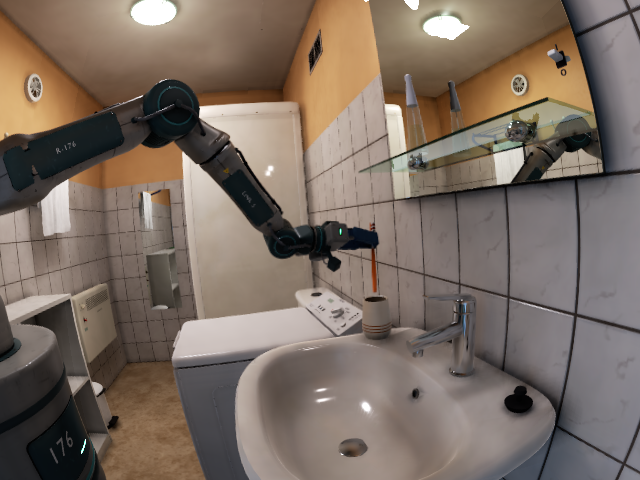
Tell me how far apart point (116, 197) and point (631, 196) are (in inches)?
122.00

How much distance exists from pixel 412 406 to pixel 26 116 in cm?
221.2

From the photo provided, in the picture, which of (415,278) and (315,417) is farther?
(415,278)

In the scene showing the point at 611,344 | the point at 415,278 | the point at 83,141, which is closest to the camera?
the point at 611,344

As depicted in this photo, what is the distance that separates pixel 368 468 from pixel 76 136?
0.720m

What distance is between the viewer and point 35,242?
1.375 metres

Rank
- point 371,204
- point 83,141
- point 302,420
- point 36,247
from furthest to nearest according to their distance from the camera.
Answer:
point 36,247, point 371,204, point 302,420, point 83,141

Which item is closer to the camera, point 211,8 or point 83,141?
point 83,141

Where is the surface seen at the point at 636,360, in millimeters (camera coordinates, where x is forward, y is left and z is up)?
(261, -407, -155)

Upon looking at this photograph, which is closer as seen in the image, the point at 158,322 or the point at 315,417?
the point at 315,417

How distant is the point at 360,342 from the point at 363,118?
0.747 m

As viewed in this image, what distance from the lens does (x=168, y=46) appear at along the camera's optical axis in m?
1.719

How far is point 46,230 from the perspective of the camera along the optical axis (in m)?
1.336

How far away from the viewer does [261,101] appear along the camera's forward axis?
8.992 ft

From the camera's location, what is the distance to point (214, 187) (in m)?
1.939

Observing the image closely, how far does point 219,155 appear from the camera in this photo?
1.895 ft

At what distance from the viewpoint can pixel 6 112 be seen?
104.2cm

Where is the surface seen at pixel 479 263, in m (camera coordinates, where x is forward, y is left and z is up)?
(0.598, -0.316, -0.047)

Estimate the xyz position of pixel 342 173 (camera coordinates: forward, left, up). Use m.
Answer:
(1.386, -0.096, 0.285)

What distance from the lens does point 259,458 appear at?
37.1 cm

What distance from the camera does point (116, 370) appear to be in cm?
226.0

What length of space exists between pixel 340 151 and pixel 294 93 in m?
1.172

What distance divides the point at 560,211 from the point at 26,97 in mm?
2299
